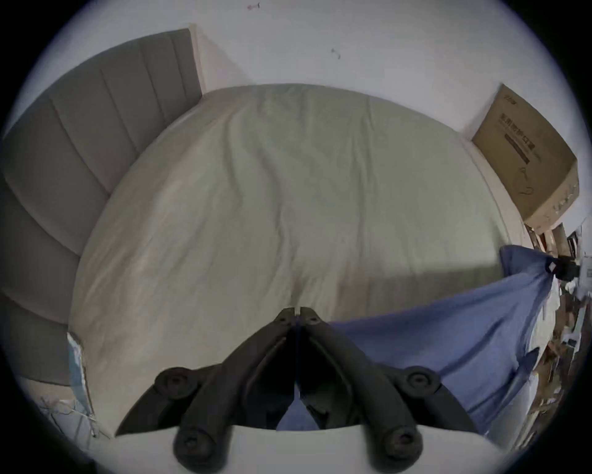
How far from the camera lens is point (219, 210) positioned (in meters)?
0.240

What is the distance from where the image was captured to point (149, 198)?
25.0cm

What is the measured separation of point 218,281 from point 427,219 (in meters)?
0.341

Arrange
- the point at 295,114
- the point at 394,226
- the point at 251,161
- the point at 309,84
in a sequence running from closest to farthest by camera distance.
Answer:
the point at 394,226, the point at 251,161, the point at 295,114, the point at 309,84

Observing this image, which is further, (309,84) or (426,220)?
(309,84)

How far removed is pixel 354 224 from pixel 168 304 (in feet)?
0.900

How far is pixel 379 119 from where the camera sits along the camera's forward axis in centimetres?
42.2

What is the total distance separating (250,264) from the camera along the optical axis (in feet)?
0.678

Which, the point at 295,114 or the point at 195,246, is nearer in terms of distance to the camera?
the point at 195,246

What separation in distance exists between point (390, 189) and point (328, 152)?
0.135 meters

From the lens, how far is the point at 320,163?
29.3 cm

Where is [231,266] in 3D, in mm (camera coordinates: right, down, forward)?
(-79, 35, 205)

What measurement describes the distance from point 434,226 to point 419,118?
0.633m

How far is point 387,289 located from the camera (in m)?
0.199

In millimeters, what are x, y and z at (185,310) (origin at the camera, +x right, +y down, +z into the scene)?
(-135, 89, 175)

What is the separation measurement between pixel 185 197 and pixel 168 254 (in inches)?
3.96

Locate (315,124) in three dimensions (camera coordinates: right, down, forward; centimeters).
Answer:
(4.7, -27.5, 36.6)

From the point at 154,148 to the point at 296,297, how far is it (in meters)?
0.515

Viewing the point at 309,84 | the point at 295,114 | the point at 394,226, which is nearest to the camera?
the point at 394,226

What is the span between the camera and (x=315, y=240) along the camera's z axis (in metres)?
0.225

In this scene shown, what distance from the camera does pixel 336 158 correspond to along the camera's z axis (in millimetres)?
305

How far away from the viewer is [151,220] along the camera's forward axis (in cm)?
22.9

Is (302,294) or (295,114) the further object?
(295,114)
